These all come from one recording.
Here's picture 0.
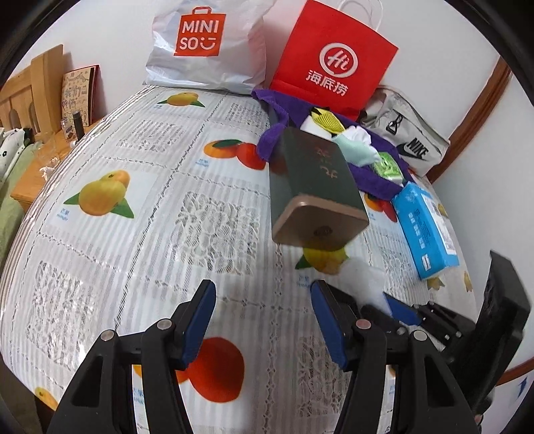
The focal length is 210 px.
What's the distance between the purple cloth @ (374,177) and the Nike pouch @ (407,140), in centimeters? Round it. ~30 cm
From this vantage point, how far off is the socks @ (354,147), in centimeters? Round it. ~25 cm
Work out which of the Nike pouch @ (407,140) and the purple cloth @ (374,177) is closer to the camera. the purple cloth
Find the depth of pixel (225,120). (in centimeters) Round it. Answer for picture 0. ~29 cm
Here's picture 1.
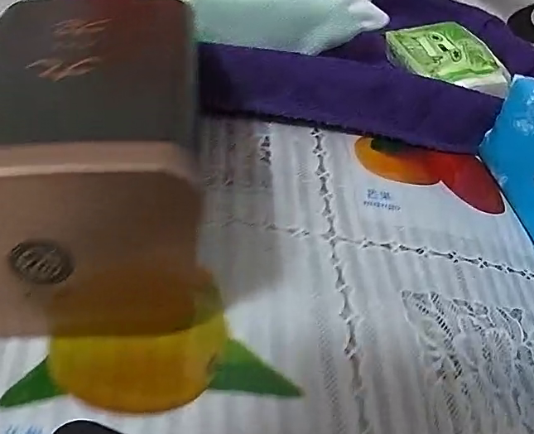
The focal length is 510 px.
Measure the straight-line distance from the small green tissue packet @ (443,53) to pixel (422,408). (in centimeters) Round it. ~23 cm
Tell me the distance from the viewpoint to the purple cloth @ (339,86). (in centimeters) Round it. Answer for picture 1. ~23 cm
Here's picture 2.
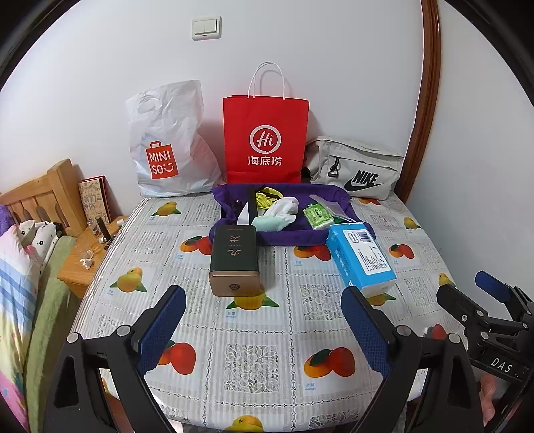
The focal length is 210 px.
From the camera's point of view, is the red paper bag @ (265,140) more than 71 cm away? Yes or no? no
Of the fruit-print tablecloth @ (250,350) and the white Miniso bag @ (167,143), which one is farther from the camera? the white Miniso bag
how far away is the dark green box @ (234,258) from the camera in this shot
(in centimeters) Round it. ~33 cm
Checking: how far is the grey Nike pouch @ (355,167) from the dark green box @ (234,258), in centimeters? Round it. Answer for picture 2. ~46 cm
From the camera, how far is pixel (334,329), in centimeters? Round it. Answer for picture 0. ~8 cm
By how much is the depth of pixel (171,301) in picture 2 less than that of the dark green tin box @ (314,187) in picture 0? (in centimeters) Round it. 7 cm
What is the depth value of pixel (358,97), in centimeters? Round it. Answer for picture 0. ~36 cm
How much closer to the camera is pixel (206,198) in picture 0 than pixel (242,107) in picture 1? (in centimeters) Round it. 4 cm
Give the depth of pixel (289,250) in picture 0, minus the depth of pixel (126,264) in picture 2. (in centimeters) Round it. -17 cm
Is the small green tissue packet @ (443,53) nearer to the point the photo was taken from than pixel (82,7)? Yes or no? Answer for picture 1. no
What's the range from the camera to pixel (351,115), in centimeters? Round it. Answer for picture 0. ~41 cm
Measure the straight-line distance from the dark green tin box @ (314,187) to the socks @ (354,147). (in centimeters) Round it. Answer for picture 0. ~15 cm
